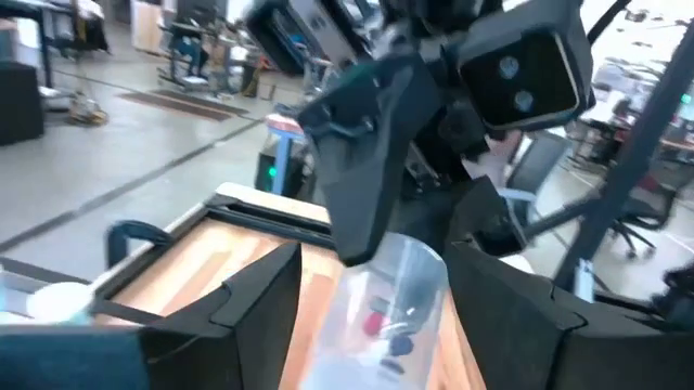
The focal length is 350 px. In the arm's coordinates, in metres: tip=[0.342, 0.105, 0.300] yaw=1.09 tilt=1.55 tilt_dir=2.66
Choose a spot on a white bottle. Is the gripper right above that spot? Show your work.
White bottle: pixel (380, 330)
Spot straight below the gripper: (375, 280)
Offset right in the picture ~ 0.002 m
Offset up in the picture ~ -0.012 m
Picture right, in the arm's axes = (cos(yaw), sin(yaw)) = (cos(1.09), sin(1.09)) = (0.462, 0.887)
Picture up, in the arm's axes = (-sin(yaw), cos(yaw)) = (-0.887, 0.462)
Move = offset right * picture right + offset up * picture up = 0.002 * (0.462, 0.887) + (-0.012) * (-0.887, 0.462) = (0.012, -0.004) m
New position = tip + move = (0.342, 0.105) + (0.012, -0.004) = (0.354, 0.101) m
Length of the move = sqrt(0.012**2 + (-0.004)**2) = 0.013 m
Lined up (within 0.02 m)? 0.013 < 0.02, so yes
